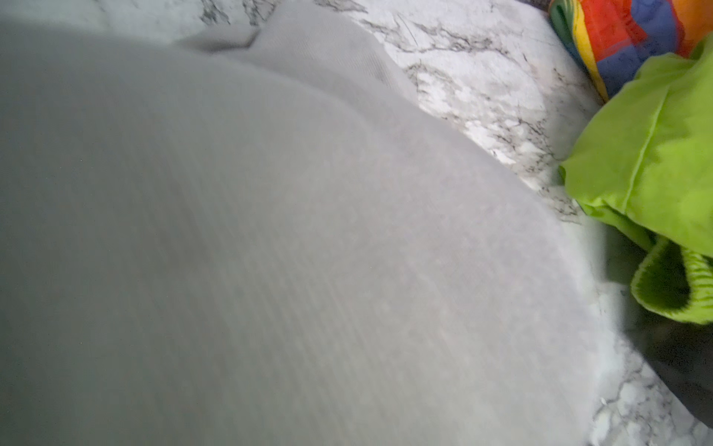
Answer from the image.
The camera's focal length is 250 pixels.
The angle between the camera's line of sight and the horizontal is 68 deg.
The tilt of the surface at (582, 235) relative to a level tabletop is 0 deg.
